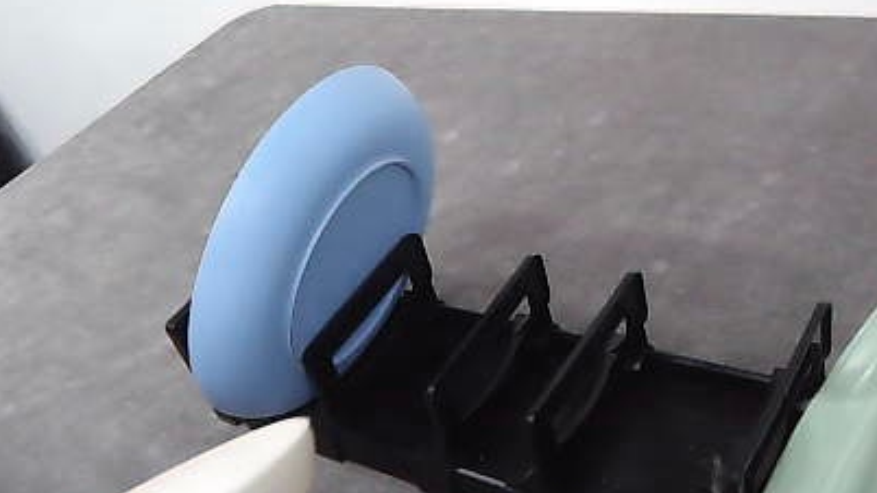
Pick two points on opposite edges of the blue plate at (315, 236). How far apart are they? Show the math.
True span ≈ 18.4 cm
Opposite edges: (203, 393), (406, 88)
Span in pixels = √((406 − 203)² + (393 − 88)²) = 366 px
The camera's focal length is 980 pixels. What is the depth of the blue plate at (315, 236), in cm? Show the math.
Distance from the camera = focal length × true span ÷ span in pixels = 980 × 18.4 ÷ 366 = 49.3 cm
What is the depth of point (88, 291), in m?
0.76
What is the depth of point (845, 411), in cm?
42.6
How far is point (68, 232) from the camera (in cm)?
84.0
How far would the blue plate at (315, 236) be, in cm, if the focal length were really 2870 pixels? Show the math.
Distance from the camera = focal length × true span ÷ span in pixels = 2870 × 18.4 ÷ 366 = 144.3 cm
